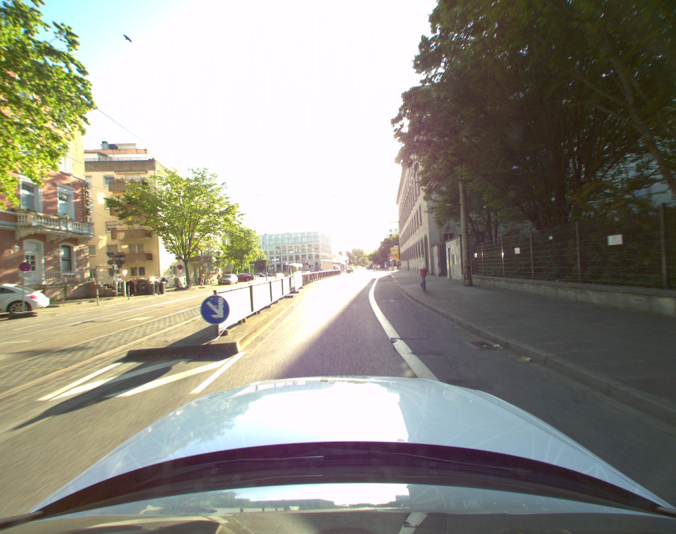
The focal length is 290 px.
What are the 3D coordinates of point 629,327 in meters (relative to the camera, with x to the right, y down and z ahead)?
(5.39, 1.10, 5.28)

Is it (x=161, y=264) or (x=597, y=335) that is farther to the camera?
(x=161, y=264)

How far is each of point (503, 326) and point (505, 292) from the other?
5595 millimetres

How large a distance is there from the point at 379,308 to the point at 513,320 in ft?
14.8

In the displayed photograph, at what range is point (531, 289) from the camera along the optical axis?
35.6ft

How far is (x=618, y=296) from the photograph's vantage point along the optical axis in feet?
23.3

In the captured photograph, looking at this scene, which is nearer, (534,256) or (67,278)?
(534,256)

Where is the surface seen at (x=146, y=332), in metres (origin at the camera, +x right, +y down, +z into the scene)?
(-4.95, 1.67, 7.56)

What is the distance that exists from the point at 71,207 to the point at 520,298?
97.7ft

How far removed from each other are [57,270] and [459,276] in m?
27.3

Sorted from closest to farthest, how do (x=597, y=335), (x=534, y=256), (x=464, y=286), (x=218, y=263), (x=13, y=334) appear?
(x=597, y=335) < (x=13, y=334) < (x=534, y=256) < (x=464, y=286) < (x=218, y=263)

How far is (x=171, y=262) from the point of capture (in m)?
38.1

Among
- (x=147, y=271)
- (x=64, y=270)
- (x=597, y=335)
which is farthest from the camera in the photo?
(x=147, y=271)

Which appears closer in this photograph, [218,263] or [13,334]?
[13,334]

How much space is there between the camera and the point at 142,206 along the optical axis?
28.7m

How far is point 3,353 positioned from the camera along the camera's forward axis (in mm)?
6131

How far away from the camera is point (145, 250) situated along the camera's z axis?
1379 inches

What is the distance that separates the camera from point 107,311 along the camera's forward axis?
13980 mm

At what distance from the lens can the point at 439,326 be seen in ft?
23.9

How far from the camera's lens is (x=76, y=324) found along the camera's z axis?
32.0 ft

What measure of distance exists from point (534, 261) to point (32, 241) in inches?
1133

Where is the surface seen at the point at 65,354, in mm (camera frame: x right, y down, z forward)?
(-5390, 1699, 5771)

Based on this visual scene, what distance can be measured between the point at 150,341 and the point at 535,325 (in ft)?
26.3
